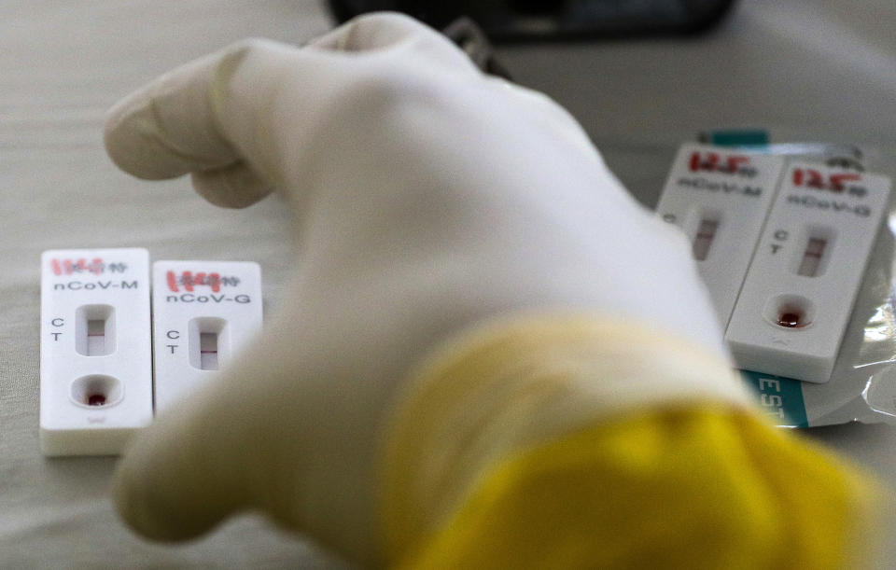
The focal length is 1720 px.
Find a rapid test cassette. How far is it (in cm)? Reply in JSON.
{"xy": [807, 271], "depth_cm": 43.4}
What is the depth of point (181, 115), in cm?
36.5
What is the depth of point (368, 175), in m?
0.306
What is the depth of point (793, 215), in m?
0.443
